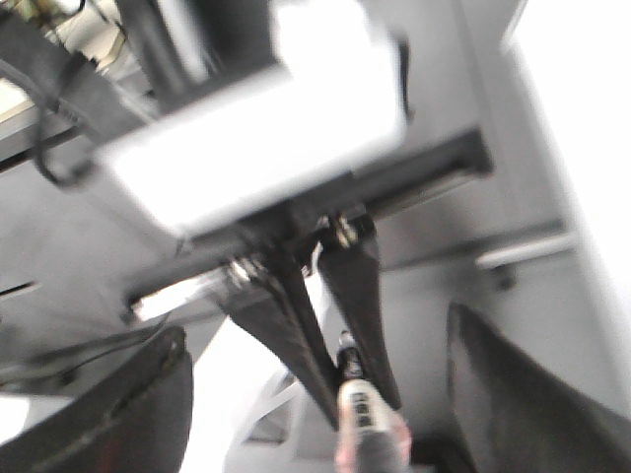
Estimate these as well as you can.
Q: How much is the distance from the spot at (537, 357) to the spot at (448, 209) in centimetres?
A: 37.5 cm
Q: From the camera, how far is the spot at (537, 357) in centimetres?
A: 107.0 cm
Q: How far is the spot at (597, 444) from me, looking through this camera in centimetres?
A: 6.4 cm
Q: In the actual world, the spot at (147, 32) is how far from the spot at (597, 444) in centimetres?
A: 16.2 cm
